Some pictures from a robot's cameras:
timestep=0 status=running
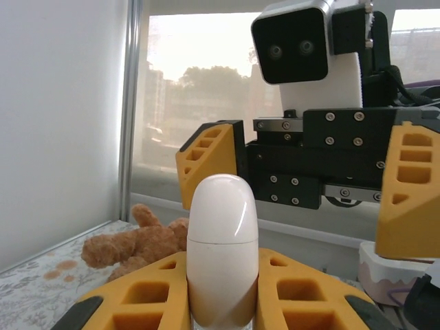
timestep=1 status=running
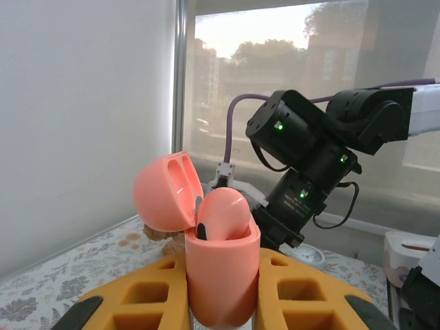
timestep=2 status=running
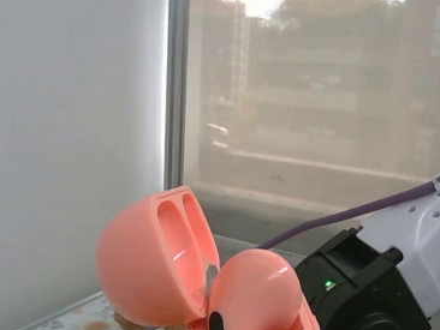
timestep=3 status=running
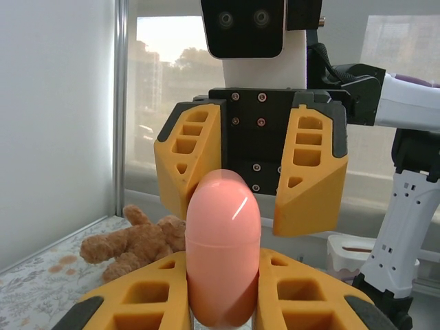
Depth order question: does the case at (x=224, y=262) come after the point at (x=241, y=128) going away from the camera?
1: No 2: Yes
1
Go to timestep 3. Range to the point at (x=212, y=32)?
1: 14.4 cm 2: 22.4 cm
1
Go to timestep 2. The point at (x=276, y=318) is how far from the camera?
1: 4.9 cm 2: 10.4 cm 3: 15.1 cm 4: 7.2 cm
4
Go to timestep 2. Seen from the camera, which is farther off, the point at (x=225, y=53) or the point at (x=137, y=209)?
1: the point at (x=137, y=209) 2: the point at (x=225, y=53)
2
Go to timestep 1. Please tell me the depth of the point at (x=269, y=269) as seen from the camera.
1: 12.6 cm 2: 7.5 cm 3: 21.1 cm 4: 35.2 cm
2
